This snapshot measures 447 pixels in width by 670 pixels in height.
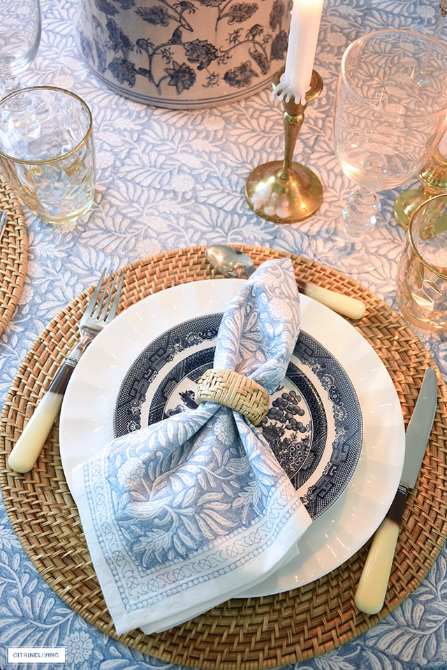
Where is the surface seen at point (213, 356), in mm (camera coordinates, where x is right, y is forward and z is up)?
(-9, 576, -20)

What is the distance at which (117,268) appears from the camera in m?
0.71

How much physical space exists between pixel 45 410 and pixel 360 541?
0.29 metres

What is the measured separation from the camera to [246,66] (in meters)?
0.79

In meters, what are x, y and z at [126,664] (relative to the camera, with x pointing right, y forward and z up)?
(-0.08, 0.50, -0.26)

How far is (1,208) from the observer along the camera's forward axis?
73 centimetres

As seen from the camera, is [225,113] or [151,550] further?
[225,113]

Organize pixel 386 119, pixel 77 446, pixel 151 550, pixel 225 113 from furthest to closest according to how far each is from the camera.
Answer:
1. pixel 225 113
2. pixel 386 119
3. pixel 77 446
4. pixel 151 550

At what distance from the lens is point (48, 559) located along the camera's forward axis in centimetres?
52

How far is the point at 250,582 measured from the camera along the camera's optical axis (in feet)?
1.47

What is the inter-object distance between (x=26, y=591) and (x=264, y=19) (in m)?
0.66

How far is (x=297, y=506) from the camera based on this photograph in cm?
45

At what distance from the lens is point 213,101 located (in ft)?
2.69

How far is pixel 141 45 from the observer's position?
740 mm

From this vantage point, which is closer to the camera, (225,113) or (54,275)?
(54,275)

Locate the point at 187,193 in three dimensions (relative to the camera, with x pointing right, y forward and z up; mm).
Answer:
(-44, 768, 172)

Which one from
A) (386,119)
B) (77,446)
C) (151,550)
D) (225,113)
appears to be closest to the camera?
(151,550)

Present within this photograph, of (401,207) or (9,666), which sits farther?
(401,207)

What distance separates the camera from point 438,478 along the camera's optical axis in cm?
56

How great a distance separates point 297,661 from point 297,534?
13 cm

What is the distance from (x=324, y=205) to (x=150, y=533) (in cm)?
46

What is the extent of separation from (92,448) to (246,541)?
161 millimetres

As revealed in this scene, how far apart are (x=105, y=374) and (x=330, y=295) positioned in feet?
0.78
